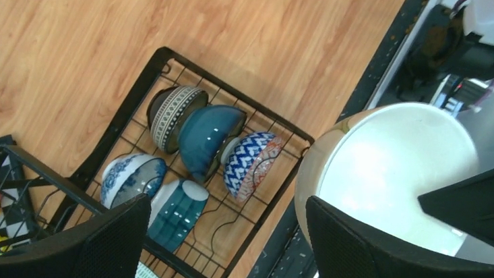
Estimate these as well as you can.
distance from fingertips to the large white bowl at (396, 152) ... 13 cm
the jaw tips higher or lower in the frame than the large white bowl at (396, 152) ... lower
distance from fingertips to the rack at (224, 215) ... 36 cm
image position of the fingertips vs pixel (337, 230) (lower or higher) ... higher
